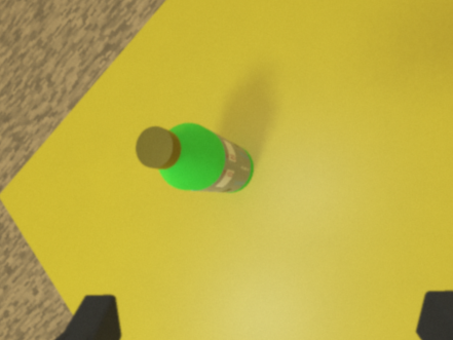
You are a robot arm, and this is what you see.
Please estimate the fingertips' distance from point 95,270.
I'd put it at 42.4 centimeters.
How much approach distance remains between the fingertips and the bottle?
17.8 centimeters from the fingertips.
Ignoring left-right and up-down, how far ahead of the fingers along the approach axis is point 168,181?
About 19.1 centimeters along the axis.
